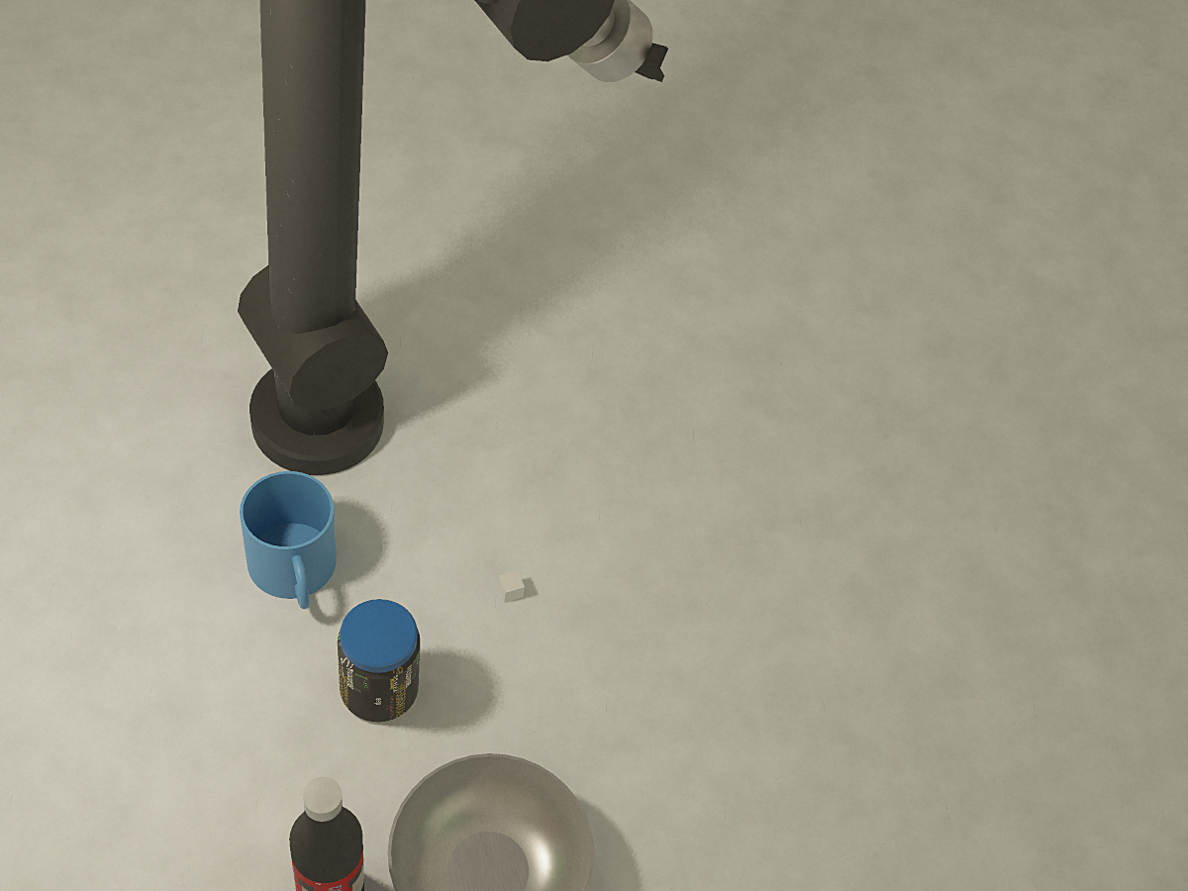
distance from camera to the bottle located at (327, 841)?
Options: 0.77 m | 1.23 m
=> 1.23 m
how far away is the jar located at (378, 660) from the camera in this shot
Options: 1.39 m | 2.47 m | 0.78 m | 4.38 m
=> 1.39 m
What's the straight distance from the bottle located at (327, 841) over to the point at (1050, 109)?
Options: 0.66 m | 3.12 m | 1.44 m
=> 1.44 m
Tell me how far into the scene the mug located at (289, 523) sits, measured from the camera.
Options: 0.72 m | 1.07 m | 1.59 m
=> 1.59 m
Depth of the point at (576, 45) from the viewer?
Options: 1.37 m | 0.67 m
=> 1.37 m
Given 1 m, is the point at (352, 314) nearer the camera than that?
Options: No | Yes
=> No
